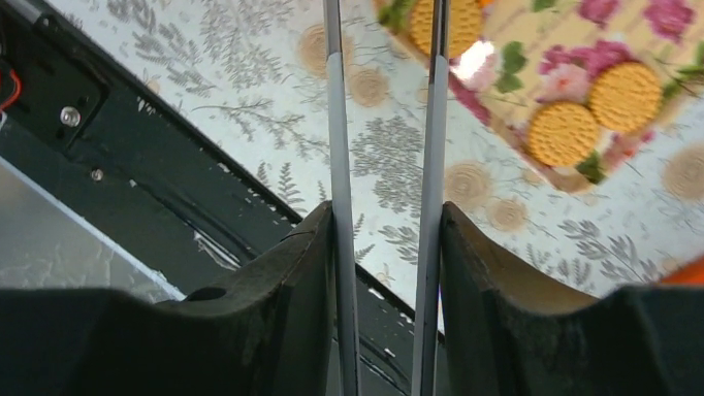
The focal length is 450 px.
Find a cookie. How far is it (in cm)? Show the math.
Pixel: (626, 89)
Edge pixels: (594, 114), (658, 82)
Size in the image = √((658 − 594)² + (114 − 82)²) = 72 px
Physical size ≈ 4.7 cm
Distance = focal length × physical size ÷ size in the image = 450 × 4.7 ÷ 72 = 29.4 cm
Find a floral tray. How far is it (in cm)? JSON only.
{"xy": [610, 6], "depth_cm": 30.0}
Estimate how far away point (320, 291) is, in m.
0.101
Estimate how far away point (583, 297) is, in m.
0.071
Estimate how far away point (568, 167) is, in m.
0.333
